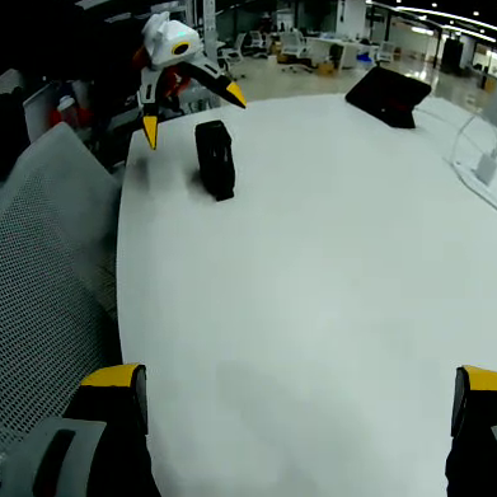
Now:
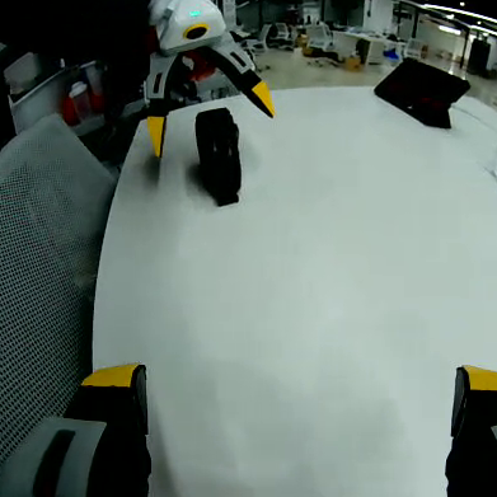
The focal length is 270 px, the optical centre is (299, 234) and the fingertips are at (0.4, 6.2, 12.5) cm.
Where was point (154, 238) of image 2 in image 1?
[159, 238]
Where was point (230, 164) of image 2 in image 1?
[226, 168]
